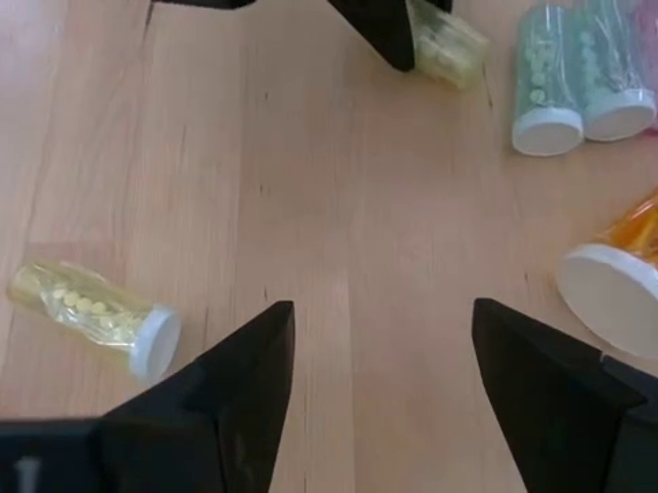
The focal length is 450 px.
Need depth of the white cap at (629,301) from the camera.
I'd say 142 mm.
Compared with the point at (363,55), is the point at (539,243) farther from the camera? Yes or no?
No.
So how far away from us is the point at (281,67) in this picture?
Maybe 215 mm.
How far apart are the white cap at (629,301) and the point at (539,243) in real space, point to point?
Close to 45 mm.
